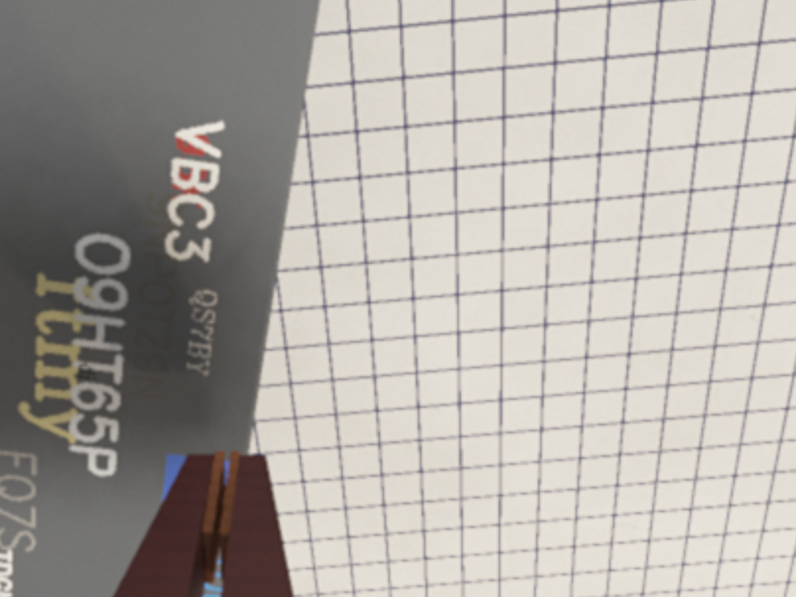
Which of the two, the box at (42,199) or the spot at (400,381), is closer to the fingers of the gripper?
the box

